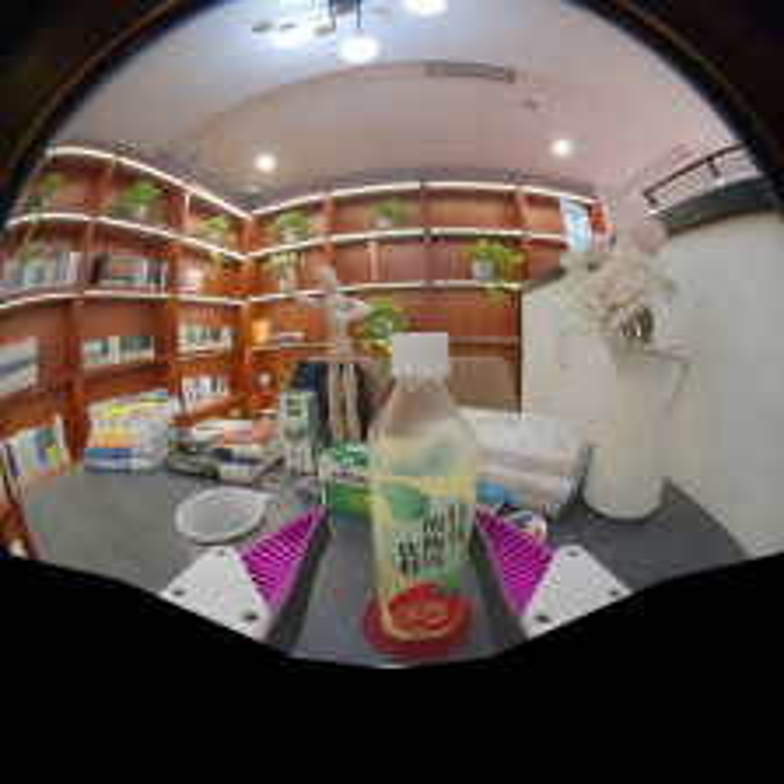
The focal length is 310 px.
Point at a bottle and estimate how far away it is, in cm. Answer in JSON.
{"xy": [421, 453], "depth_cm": 11.7}
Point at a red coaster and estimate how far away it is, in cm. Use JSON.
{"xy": [372, 617], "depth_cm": 19.6}
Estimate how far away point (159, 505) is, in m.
0.322
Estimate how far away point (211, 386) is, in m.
2.146
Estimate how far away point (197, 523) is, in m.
0.194
